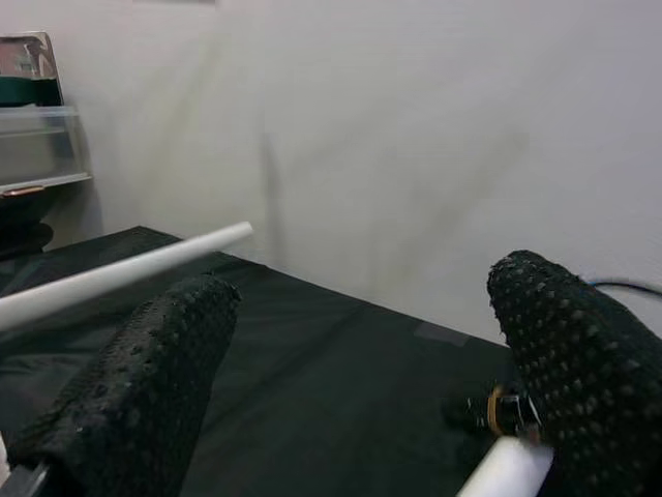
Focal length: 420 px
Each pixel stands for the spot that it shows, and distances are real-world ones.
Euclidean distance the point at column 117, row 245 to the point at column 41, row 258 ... 0.124 metres.
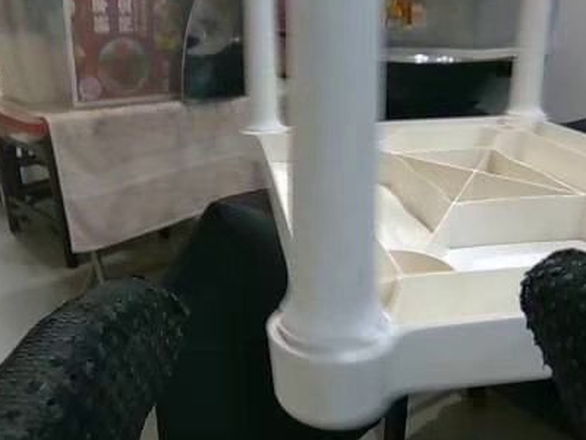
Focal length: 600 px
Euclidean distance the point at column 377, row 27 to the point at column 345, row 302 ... 0.116 metres.
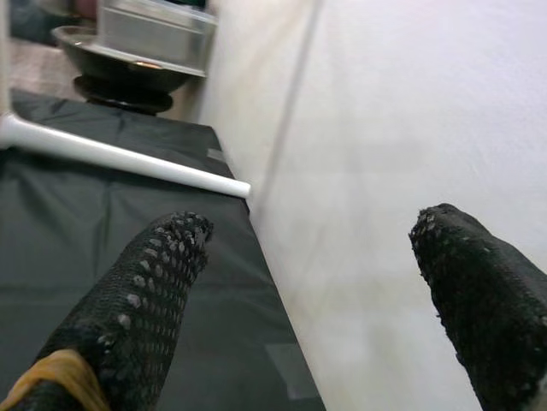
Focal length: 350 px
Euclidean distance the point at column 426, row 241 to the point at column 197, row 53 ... 0.995 metres.
